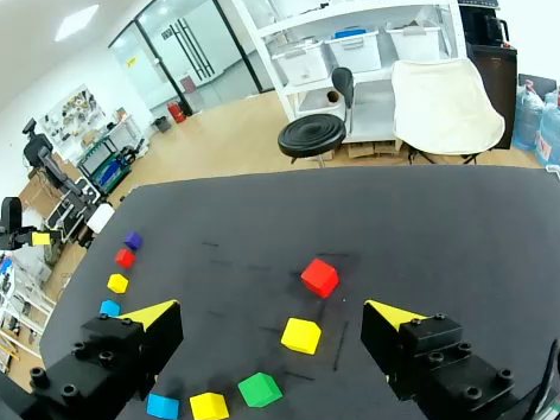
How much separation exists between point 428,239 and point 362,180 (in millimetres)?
154

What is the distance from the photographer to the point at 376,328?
3.41 inches

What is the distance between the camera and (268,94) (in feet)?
11.175

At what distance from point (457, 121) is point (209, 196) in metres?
1.171

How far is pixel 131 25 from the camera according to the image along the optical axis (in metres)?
3.030

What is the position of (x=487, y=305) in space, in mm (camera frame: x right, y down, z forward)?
(226, 102, 188)

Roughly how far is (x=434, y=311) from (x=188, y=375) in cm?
31.5

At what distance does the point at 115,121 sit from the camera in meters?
3.868

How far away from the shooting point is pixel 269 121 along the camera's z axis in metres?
2.665

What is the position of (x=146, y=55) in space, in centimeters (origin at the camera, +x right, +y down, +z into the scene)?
(-247.1, -290.2, 352.2)

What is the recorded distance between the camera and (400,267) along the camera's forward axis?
0.271m

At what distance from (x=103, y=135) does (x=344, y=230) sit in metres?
4.851

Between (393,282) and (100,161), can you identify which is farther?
(100,161)

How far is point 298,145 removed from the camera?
1.044m

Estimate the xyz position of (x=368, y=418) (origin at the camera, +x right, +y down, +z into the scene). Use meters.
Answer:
(0.086, 0.200, 0.167)

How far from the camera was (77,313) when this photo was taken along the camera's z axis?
1.453 feet

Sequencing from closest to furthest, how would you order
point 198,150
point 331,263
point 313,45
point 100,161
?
point 331,263
point 313,45
point 198,150
point 100,161

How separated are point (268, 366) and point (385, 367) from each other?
216 millimetres

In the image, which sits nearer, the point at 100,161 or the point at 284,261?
the point at 284,261

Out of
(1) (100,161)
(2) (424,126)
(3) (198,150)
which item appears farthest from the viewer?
(1) (100,161)

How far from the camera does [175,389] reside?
0.830ft

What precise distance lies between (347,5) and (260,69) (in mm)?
2622
